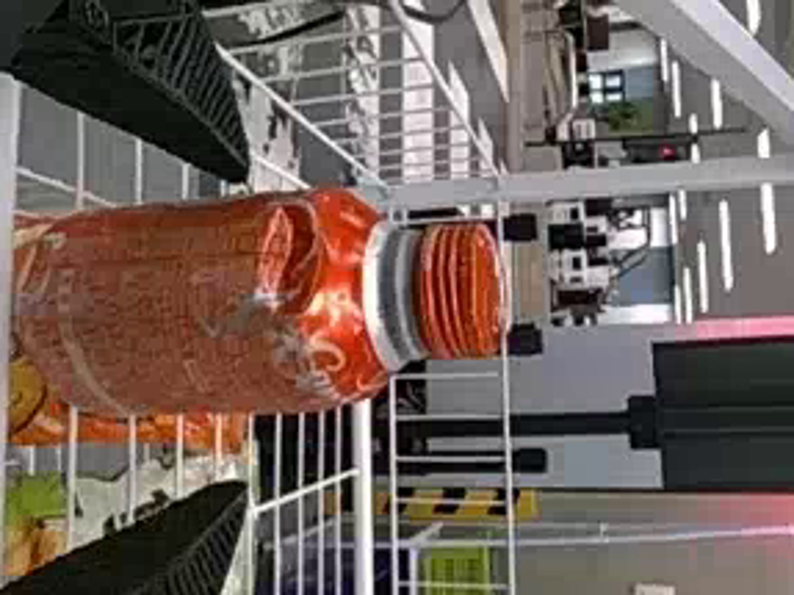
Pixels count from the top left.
The overall length of the orange bottle works out to 0.137m.
The orange bottle is approximately 0.058m in width.
The camera sees the orange bottle at a depth of 0.151m.
